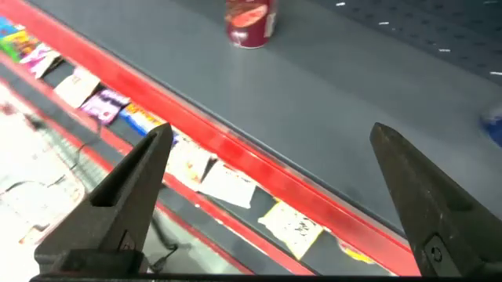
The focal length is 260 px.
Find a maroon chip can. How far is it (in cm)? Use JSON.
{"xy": [249, 14], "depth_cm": 31.1}
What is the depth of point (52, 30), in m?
0.362
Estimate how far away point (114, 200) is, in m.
0.085
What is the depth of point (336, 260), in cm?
63.1
